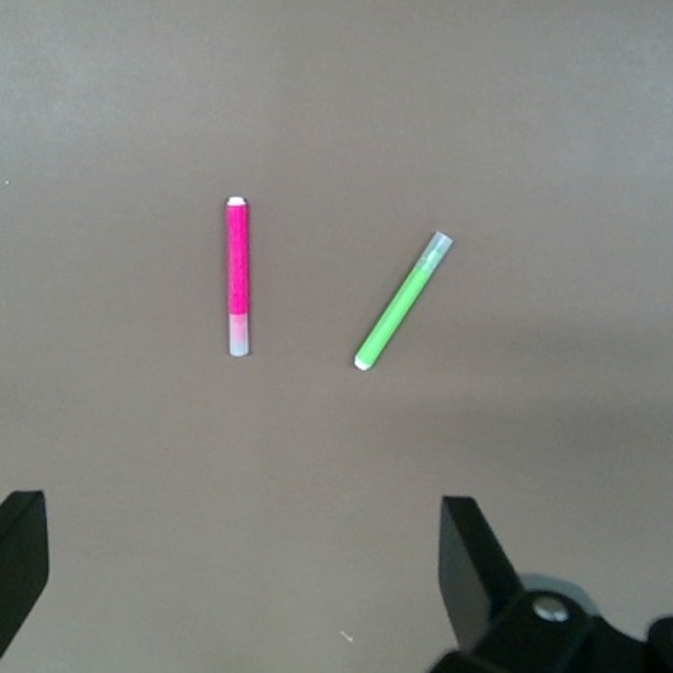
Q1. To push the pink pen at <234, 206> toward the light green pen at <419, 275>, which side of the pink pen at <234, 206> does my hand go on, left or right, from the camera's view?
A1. left

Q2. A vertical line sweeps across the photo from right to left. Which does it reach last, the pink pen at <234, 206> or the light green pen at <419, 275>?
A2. the pink pen

